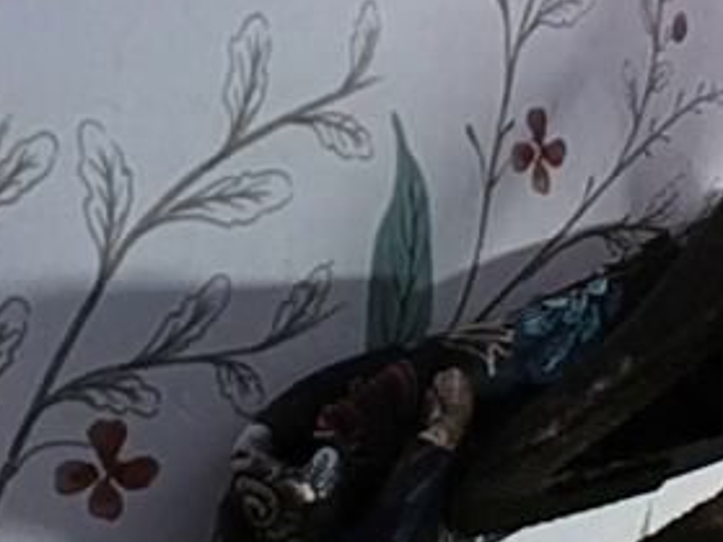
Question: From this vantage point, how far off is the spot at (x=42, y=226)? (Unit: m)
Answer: roughly 0.090 m

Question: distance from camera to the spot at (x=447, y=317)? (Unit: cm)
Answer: roughly 13.5 cm

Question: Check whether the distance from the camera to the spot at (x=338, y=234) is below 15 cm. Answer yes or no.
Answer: yes

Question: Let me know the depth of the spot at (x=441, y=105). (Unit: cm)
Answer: roughly 12.9 cm

